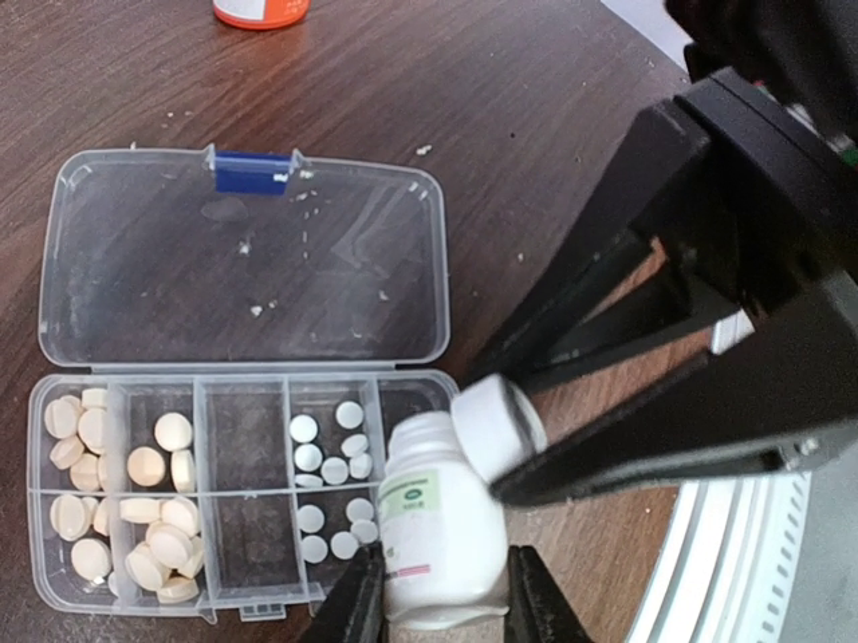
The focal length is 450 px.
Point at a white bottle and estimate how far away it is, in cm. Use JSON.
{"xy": [445, 543], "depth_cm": 8.1}
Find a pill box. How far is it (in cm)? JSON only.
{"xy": [233, 291], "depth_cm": 13.8}
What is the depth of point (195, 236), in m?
0.14
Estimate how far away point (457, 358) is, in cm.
16.0
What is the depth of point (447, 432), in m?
0.10
